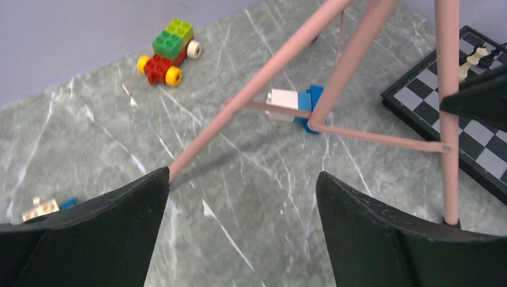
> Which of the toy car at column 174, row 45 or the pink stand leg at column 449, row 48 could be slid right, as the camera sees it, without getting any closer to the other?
The pink stand leg.
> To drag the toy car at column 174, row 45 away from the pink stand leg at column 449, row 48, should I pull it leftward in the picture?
Yes.
